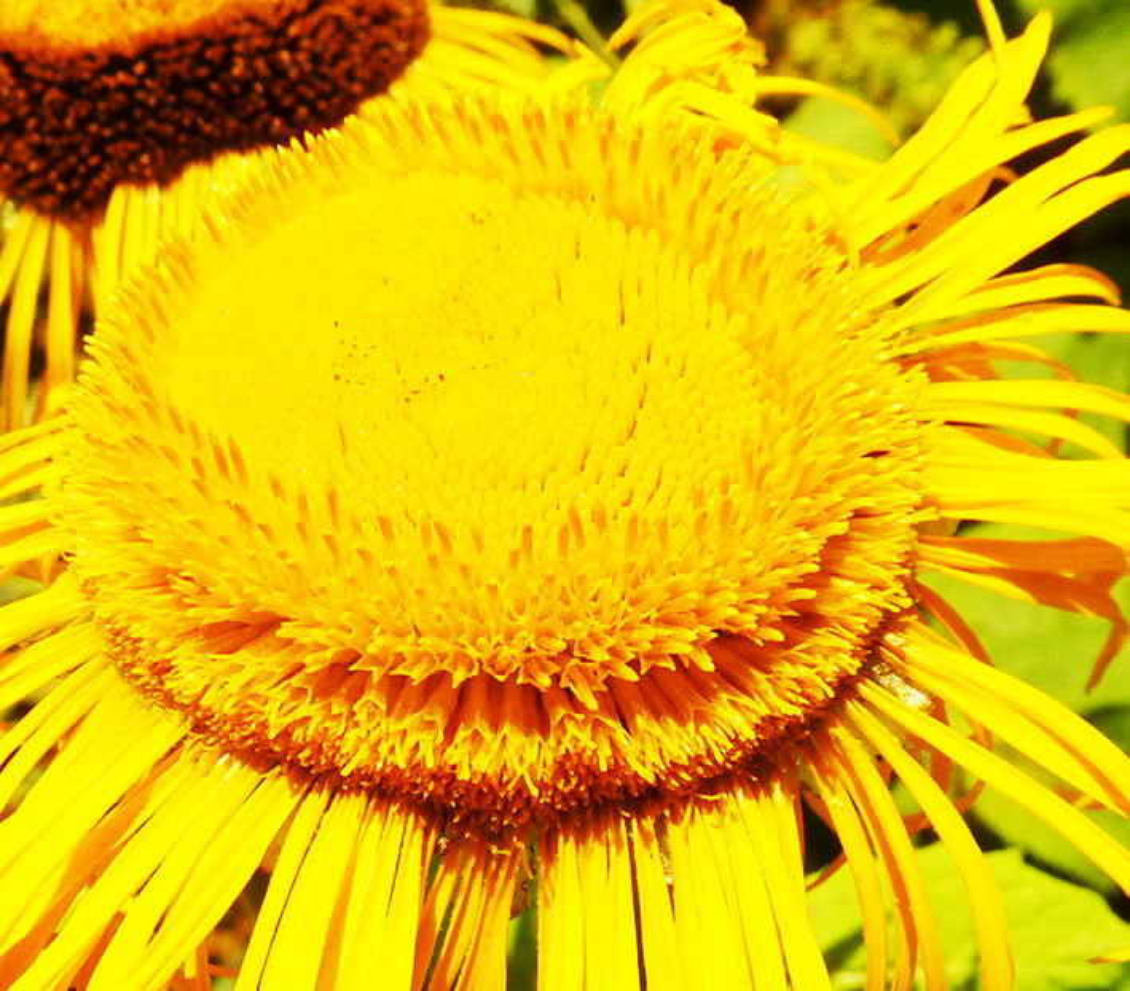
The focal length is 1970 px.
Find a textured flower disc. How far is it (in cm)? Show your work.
Position in the image: (501, 470)
Edges: (67, 477), (915, 464)
Size in the image = √((915 − 67)² + (477 − 464)²) = 848 px
Actual size ≈ 4.4 cm
Depth = focal length × actual size ÷ size in the image = 1970 × 4.4 ÷ 848 = 10.2 cm
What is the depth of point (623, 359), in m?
0.103
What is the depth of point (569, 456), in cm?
10.0
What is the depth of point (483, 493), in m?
0.099
